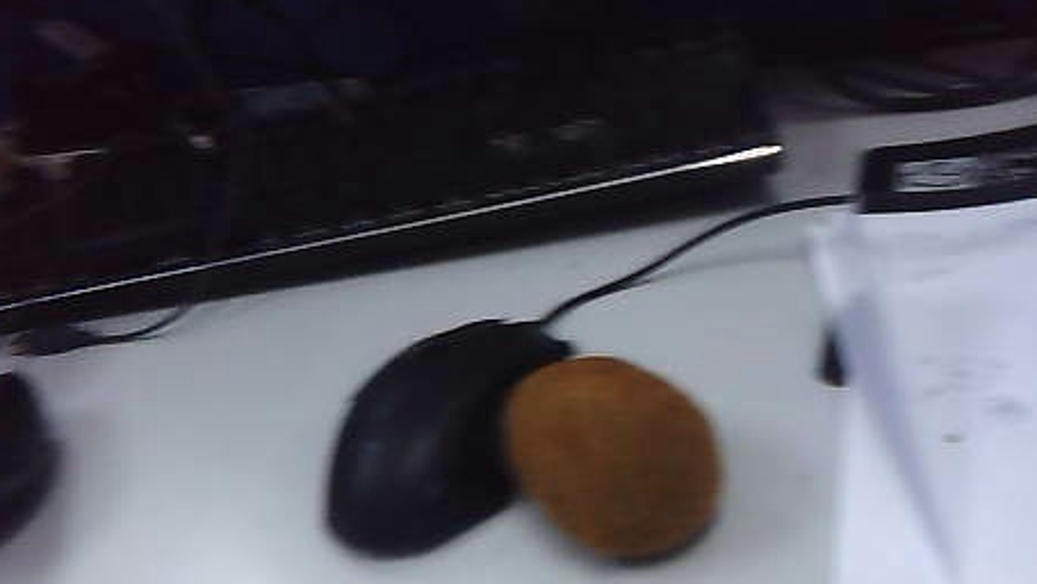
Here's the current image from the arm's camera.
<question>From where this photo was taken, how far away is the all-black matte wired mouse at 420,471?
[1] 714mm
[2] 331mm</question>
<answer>[2] 331mm</answer>
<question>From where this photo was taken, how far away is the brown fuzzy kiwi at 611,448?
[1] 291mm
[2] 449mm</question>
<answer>[1] 291mm</answer>
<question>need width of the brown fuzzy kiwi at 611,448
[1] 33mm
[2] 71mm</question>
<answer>[2] 71mm</answer>
